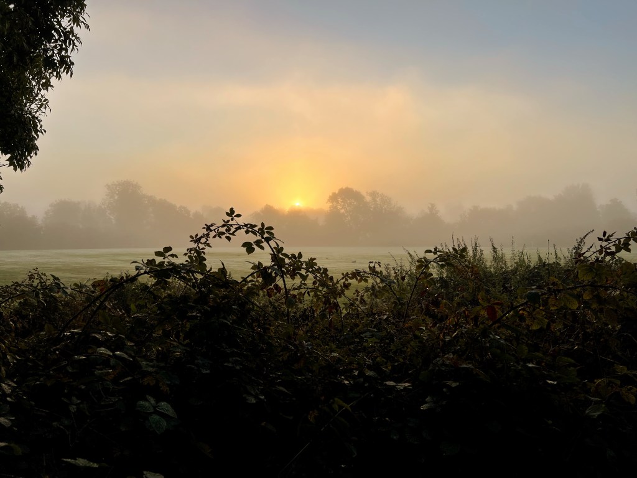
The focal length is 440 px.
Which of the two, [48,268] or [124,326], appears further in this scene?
[48,268]

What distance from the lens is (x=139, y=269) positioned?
8.42 ft

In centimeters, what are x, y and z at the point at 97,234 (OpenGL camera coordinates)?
(-3982, 84, -7869)

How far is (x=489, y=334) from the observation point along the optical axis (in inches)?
93.5

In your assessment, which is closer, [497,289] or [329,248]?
[497,289]

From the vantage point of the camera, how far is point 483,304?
249 centimetres

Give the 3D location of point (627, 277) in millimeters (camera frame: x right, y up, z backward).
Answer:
(1775, -220, -2512)

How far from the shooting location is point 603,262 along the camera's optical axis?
3215 mm

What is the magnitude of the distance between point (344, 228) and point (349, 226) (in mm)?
982

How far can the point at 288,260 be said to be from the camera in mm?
3516

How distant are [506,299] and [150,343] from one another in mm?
2518

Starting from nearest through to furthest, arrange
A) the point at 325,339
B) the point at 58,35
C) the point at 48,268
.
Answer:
1. the point at 325,339
2. the point at 58,35
3. the point at 48,268

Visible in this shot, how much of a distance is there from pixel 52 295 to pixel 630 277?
3.90 metres

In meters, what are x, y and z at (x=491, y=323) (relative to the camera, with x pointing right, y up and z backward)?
(0.99, -0.48, -2.50)

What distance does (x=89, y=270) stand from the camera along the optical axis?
2639 cm

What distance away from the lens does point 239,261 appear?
36.2 meters

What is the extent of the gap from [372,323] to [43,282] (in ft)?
10.9

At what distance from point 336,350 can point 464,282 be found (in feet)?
14.0

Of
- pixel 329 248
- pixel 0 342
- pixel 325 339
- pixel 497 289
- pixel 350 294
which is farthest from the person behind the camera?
pixel 329 248

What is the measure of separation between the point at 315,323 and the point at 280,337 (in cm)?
140

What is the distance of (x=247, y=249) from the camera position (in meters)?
2.86

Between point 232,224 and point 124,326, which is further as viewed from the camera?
point 232,224

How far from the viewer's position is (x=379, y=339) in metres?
3.17
